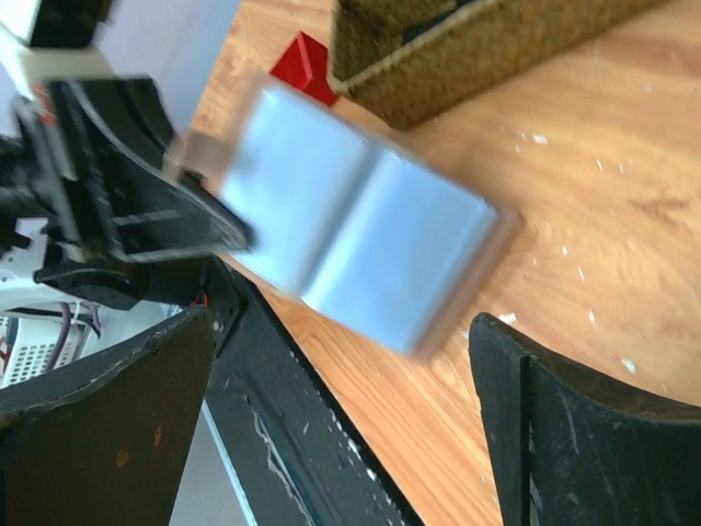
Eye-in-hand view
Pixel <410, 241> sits 23.9 cm from the camera.
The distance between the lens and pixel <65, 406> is 7.7 cm.
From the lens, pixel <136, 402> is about 9.9 cm away.
